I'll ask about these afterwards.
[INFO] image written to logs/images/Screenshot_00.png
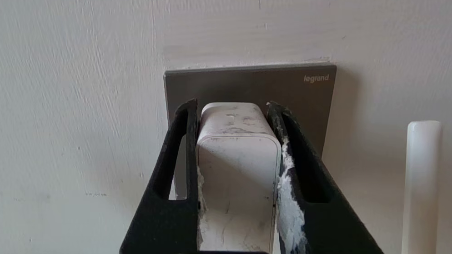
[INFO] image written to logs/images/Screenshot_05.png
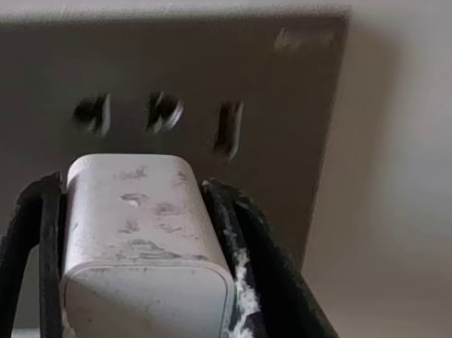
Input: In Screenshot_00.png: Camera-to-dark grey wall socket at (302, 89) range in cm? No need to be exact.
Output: 15 centimetres.
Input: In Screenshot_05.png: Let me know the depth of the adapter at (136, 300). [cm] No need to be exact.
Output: 9 centimetres.
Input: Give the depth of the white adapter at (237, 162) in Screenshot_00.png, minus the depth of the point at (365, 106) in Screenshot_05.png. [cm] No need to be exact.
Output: -7 centimetres.
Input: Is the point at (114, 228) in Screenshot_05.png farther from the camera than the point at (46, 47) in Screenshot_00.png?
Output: Nope.
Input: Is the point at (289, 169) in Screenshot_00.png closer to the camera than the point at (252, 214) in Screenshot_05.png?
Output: Yep.
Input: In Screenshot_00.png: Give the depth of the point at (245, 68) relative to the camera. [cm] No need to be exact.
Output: 15 centimetres.
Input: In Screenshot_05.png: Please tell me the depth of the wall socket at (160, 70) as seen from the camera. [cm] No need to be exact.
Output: 14 centimetres.
